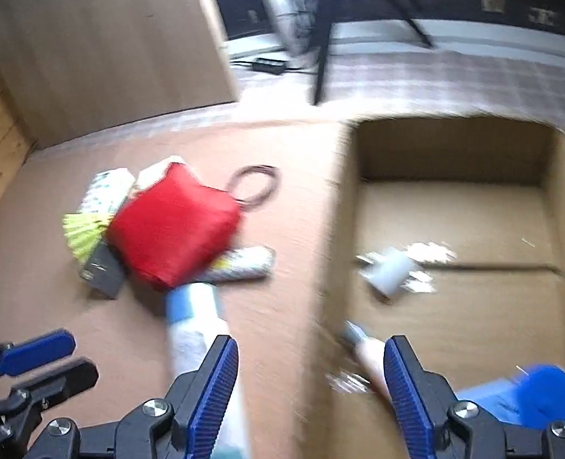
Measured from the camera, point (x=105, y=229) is 12.4 inches away.
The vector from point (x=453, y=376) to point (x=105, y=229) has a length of 12.9 inches.
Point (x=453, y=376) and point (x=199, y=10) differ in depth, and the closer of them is point (x=453, y=376).
